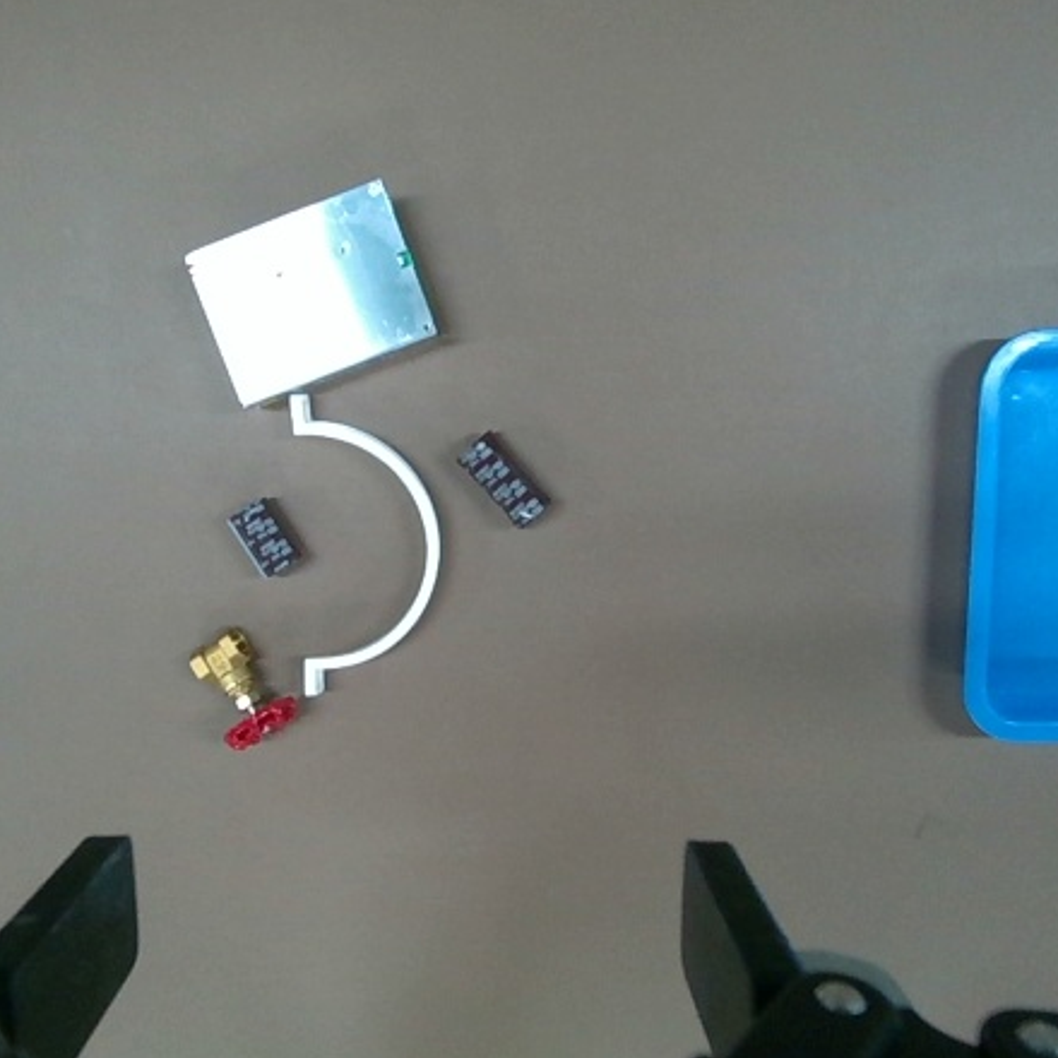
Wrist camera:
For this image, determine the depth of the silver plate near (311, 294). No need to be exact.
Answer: approximately 57 centimetres
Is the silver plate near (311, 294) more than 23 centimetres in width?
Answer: no
